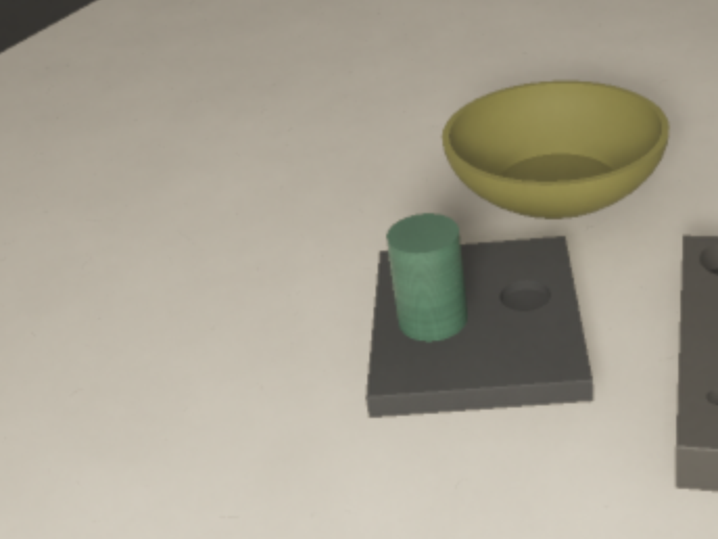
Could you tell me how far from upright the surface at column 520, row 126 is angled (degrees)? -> 39°.
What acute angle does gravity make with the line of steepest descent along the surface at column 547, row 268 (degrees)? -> 90°.
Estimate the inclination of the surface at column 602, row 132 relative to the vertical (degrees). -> 44°.
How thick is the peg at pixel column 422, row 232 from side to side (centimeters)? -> 3 centimeters.
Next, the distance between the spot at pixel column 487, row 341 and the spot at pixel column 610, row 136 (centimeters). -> 16 centimeters.
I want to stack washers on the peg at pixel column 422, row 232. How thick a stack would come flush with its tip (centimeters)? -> 4 centimeters.
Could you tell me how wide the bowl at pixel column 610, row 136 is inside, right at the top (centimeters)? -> 10 centimeters.
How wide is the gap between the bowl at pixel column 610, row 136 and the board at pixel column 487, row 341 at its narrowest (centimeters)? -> 1 centimeter.
